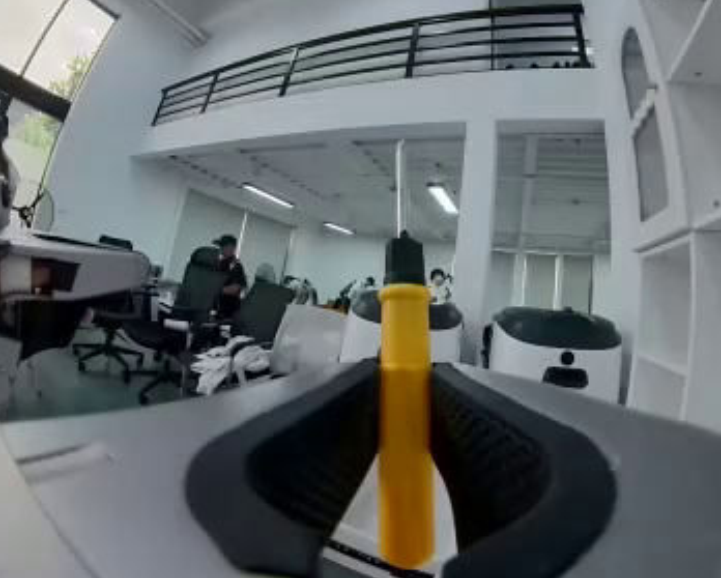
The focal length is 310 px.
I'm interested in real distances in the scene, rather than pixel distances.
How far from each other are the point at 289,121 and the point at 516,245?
443.3cm

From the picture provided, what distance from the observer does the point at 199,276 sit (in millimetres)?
2494

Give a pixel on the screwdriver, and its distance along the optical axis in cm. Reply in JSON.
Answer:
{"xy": [402, 405], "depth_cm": 10.8}

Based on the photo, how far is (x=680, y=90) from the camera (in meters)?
0.337

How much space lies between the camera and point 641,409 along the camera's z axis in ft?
1.924

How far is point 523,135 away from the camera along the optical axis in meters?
2.156

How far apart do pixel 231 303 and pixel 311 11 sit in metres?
3.611

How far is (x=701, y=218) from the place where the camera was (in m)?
0.345

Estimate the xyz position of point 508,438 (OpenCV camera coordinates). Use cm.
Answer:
(3.5, 3.8, 7.2)

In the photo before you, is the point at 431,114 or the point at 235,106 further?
the point at 235,106

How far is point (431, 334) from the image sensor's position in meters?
1.251

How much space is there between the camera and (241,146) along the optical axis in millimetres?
3085

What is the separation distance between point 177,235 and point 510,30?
576.1 centimetres

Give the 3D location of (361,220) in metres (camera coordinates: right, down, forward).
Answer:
(0.004, -1.348, 6.168)

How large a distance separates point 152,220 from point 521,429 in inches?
235.44

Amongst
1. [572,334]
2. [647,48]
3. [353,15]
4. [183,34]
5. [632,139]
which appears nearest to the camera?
[647,48]

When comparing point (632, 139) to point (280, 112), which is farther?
point (280, 112)

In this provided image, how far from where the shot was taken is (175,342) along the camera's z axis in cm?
208.9
